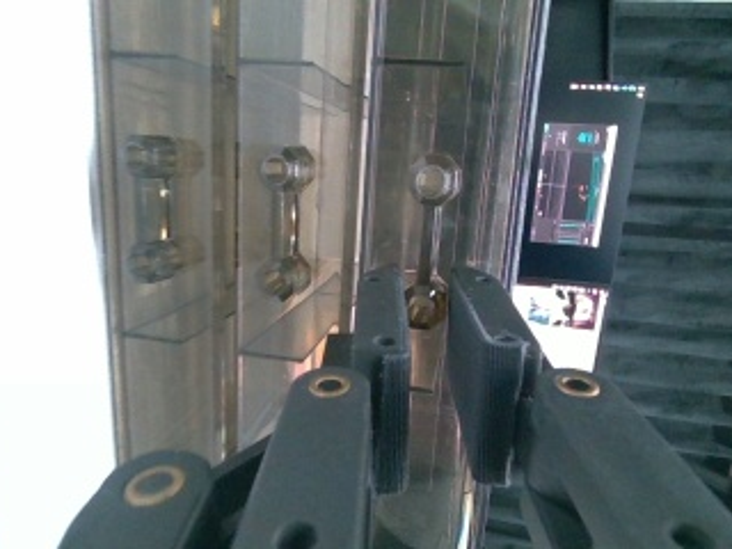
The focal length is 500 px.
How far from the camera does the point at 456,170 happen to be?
0.091 m

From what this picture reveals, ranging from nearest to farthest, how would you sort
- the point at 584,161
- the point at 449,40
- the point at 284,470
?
the point at 284,470 < the point at 449,40 < the point at 584,161

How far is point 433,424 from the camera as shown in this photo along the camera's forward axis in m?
0.105

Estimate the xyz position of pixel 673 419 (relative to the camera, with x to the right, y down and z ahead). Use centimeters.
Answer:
(131.3, 62.0, 206.3)

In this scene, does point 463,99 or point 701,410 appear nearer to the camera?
point 463,99

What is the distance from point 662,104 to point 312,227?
2195 mm

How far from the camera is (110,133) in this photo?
10.8 centimetres

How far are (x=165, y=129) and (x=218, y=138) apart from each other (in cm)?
1.1

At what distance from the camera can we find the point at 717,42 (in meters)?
1.779

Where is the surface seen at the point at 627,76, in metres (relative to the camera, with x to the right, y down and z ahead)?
(1.007, -0.761, 1.863)

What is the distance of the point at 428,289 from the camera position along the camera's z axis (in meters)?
0.097

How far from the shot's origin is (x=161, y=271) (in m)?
0.103

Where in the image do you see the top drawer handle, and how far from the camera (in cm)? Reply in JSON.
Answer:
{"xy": [431, 234], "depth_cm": 9.5}

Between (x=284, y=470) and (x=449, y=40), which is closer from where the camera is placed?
(x=284, y=470)

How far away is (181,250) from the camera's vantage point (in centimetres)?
10.5

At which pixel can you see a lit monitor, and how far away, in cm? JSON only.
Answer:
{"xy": [575, 181], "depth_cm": 158.3}

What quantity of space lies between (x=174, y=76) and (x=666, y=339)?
232.1 centimetres

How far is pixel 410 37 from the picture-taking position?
8.7cm
